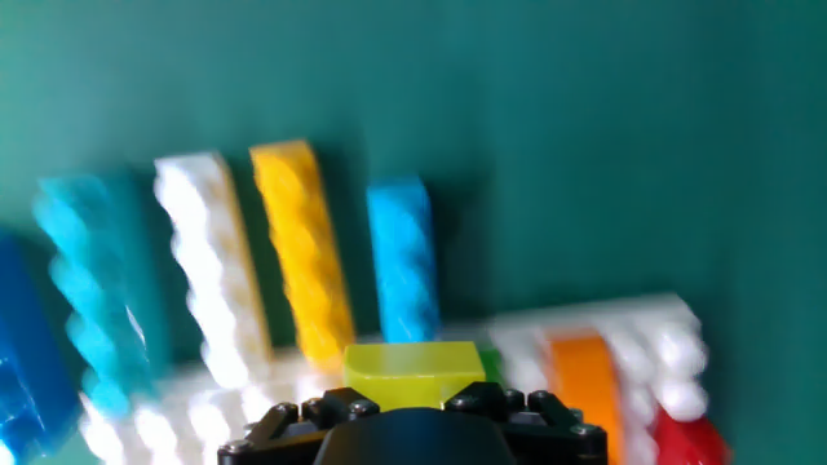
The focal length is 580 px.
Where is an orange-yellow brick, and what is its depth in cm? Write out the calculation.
Position in the image: (288, 180)
Opposite edges: (281, 261), (335, 248)
Span in pixels = sqrt((335 - 281)^2 + (261 - 248)^2) = 56 px
Actual span: about 3.2 cm
Distance from the camera = focal length * actual span / span in pixels = 580 * 3.2 / 56 = 33.1 cm
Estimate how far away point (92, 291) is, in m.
0.305
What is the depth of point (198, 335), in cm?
37.5
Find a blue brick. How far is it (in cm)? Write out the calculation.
Position in the image: (397, 199)
Opposite edges: (375, 264), (434, 258)
Span in pixels = sqrt((434 - 375)^2 + (264 - 258)^2) = 59 px
Actual span: about 3.4 cm
Distance from the camera = focal length * actual span / span in pixels = 580 * 3.4 / 59 = 33.4 cm
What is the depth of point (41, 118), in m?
0.337
